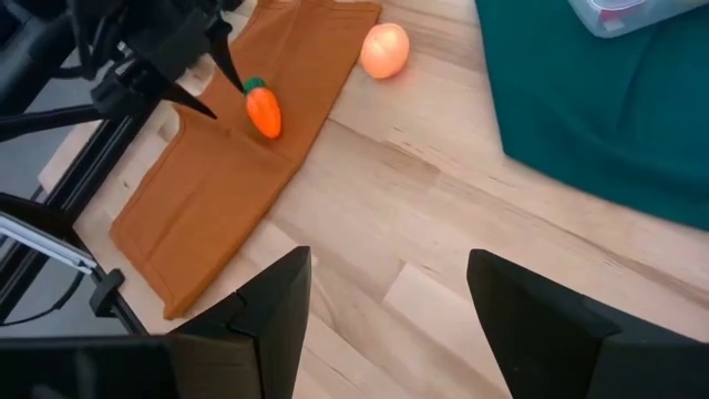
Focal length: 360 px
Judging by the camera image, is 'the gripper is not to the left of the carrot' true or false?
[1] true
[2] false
1
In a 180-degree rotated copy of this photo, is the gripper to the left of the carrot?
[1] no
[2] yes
2
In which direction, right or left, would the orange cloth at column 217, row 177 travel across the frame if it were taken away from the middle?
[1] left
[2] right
1
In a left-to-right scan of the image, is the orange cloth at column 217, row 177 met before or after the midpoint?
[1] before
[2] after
1
